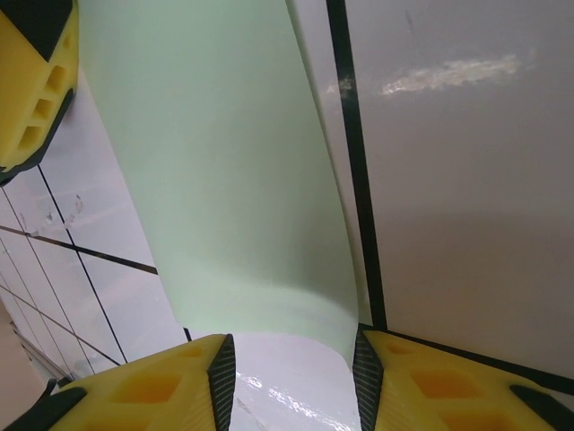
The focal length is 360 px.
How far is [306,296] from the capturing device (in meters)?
0.104

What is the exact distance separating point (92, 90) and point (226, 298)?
92 mm

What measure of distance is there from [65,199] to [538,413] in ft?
0.713

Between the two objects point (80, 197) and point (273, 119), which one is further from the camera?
point (80, 197)

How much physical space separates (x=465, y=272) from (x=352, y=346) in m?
0.042

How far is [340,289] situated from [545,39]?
0.067 m

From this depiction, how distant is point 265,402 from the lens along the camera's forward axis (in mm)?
145

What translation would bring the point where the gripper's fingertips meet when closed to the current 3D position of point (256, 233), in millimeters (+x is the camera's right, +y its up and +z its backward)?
(-11, 30, -14)

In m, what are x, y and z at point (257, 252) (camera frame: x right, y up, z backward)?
(-0.009, -0.010, -0.110)

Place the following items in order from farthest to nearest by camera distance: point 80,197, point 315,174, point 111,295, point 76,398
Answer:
point 111,295 > point 80,197 > point 315,174 > point 76,398

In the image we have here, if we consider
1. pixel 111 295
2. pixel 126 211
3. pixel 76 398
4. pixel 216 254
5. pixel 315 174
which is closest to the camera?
pixel 76 398

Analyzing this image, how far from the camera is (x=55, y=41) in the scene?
0.370 feet

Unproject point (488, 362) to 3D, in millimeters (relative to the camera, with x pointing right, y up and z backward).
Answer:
(44, -31, -76)

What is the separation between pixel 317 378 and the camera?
0.117 meters

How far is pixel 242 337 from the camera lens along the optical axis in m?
0.135

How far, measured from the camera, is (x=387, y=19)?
6.2 centimetres

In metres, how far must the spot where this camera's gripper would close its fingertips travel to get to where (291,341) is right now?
0.026

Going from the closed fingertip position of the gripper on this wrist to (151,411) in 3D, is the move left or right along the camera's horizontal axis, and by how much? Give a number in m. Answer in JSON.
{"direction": "left", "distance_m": 0.024}

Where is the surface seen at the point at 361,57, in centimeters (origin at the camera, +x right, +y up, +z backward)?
(1.4, 3.1, -6.8)

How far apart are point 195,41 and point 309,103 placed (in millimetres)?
38

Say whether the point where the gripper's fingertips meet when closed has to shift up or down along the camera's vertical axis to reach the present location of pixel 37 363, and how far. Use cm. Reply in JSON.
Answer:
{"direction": "down", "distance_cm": 19.4}

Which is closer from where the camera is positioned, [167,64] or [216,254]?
[167,64]

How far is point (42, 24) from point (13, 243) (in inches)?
11.18

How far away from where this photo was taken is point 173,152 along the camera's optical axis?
0.381 feet

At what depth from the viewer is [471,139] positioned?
0.203 feet

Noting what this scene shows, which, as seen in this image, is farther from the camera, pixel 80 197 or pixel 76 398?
pixel 80 197

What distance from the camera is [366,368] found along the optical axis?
81 millimetres
